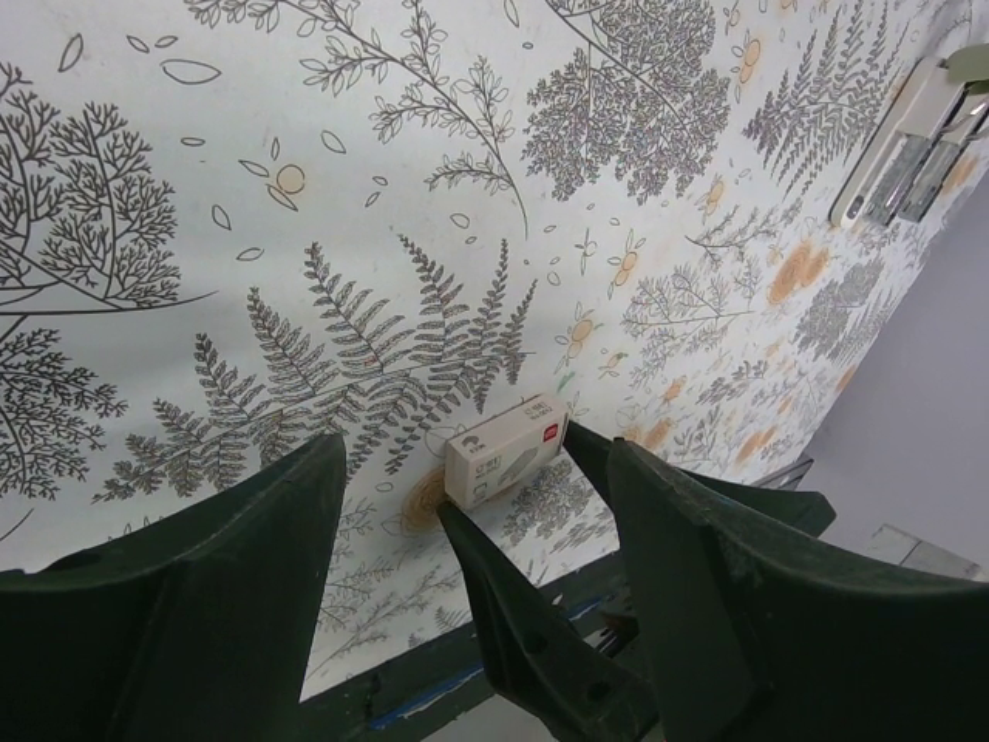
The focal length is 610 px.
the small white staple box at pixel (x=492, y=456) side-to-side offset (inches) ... 0.2 right
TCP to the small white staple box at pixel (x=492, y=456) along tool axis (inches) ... 2.1
